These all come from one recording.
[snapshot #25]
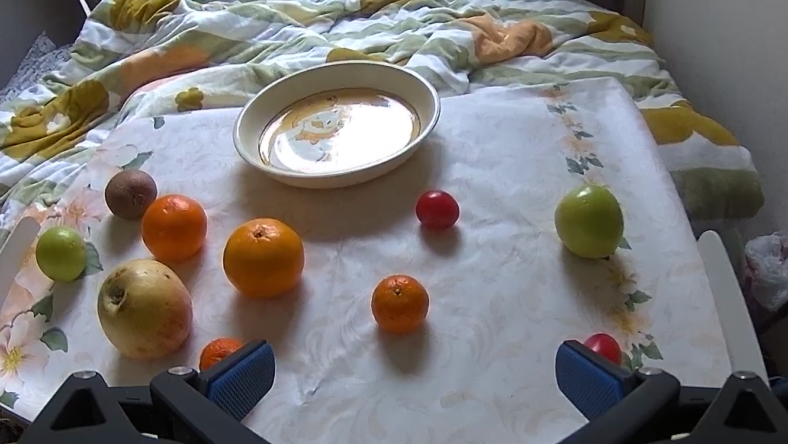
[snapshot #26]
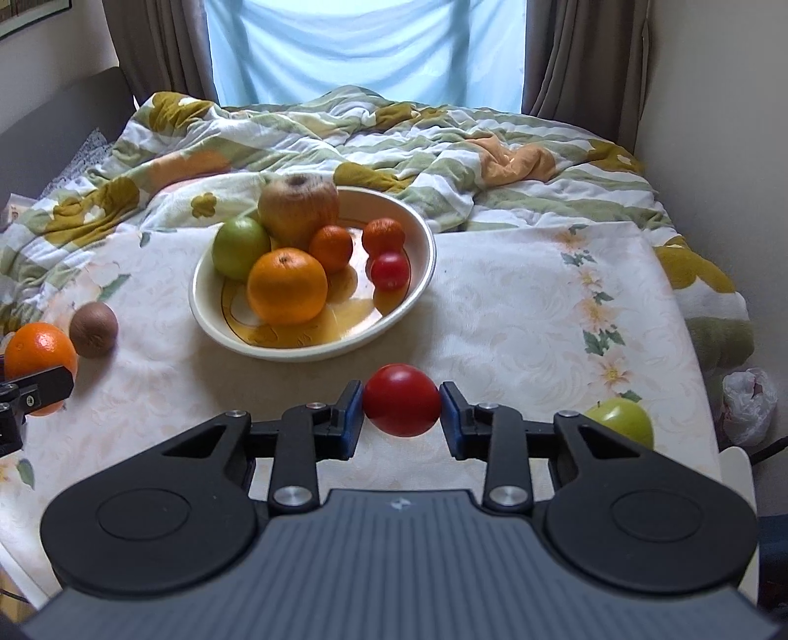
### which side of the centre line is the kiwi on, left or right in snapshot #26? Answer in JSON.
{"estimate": "left"}

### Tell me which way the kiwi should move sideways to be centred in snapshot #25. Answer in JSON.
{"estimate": "right"}

